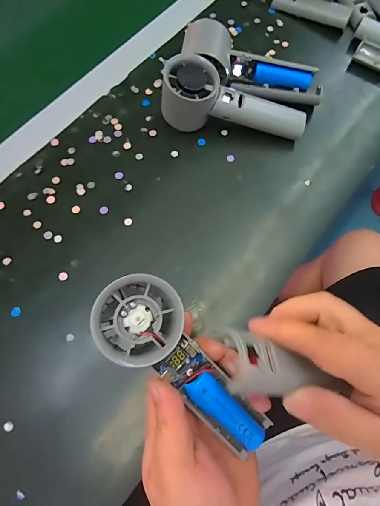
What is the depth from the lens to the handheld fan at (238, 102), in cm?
36.8
